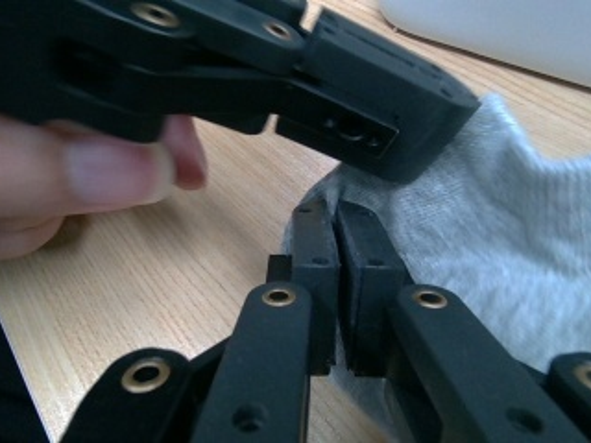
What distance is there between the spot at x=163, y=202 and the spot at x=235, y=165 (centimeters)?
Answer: 3cm
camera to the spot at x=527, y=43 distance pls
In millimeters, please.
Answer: 143mm
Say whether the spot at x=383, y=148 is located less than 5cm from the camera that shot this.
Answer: No
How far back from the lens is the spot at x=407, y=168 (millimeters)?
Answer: 82mm
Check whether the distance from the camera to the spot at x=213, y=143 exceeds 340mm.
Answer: No
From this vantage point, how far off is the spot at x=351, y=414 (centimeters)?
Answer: 9cm
